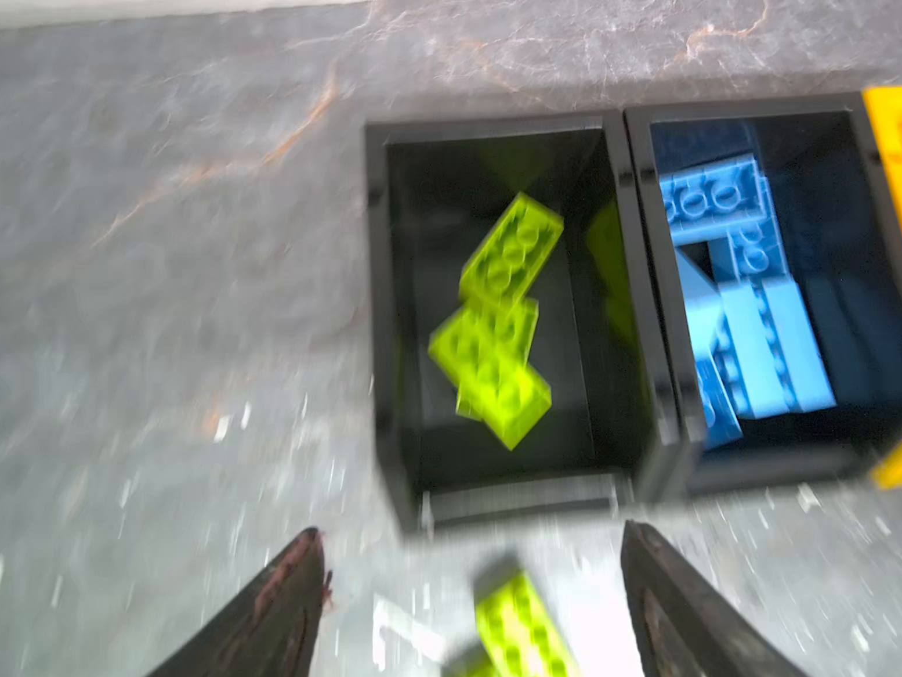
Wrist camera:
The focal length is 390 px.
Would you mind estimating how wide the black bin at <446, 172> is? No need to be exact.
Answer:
12 cm.
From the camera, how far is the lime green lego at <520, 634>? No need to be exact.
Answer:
19 cm.
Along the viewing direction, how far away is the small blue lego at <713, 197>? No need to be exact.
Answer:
22 cm.
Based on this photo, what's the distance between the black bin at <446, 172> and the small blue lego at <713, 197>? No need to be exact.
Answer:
15 cm.
